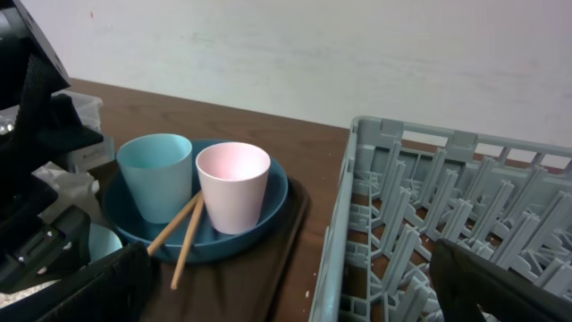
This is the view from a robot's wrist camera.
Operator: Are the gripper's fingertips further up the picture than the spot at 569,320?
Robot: yes
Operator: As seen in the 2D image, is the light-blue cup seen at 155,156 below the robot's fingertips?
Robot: no
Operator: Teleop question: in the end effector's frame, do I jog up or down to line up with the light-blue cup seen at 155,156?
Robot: down
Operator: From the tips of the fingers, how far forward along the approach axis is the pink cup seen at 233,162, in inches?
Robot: 8.8 inches
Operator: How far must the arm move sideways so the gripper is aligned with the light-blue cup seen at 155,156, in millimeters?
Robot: 148 millimeters to the left
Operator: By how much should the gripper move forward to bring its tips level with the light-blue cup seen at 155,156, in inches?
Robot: 9.1 inches
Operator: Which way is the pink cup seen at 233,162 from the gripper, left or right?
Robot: left
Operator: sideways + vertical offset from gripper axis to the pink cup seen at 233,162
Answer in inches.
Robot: 2.3 inches to the left and 2.6 inches down
